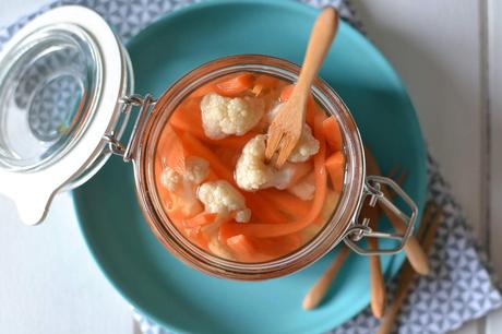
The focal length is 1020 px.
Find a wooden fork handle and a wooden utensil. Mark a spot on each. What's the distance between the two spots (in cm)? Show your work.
Wooden fork handle: at (318, 47), depth ≈ 42.4 cm
Wooden utensil: at (301, 90), depth ≈ 44.1 cm
Gap in the image plane ≈ 1.8 cm
Depth gap = 44.1 - 42.4 = 1.7 cm
Distance = √(gap in the image plane² + depth gap²) = √(1.8² + 1.7²) = 2.5 cm
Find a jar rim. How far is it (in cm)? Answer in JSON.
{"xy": [202, 255], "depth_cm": 52.1}
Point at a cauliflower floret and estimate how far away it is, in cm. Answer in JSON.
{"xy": [260, 169], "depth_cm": 49.3}
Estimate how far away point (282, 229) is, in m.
0.51
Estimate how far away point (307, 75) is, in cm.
43.5
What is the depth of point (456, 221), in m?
0.59
